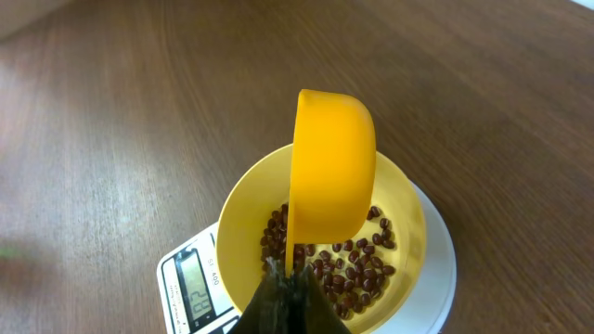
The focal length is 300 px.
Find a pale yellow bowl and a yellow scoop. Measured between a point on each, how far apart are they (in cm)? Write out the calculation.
Pale yellow bowl: at (258, 195), depth ≈ 21.0 cm
Yellow scoop: at (332, 163), depth ≈ 10.6 cm
Gap across the image ≈ 4.4 cm
Depth gap = 21.0 − 10.6 = 10.4 cm
Distance = √(gap across the image² + depth gap²) = √(4.4² + 10.4²) = 11.3 cm
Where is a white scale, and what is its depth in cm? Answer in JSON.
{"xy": [199, 311], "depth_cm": 23.0}
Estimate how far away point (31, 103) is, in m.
0.50
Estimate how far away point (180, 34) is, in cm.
48.5
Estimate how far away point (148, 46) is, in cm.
49.3
